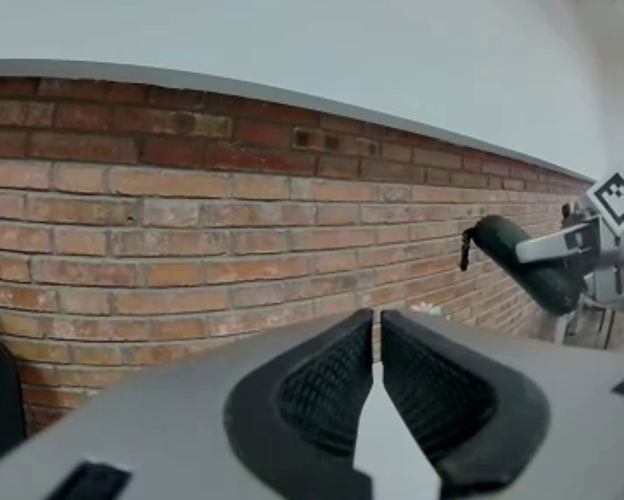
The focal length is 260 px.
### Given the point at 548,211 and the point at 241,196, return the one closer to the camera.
The point at 241,196

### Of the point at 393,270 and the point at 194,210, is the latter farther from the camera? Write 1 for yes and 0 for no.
0

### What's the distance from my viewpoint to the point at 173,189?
Approximately 49.0 centimeters

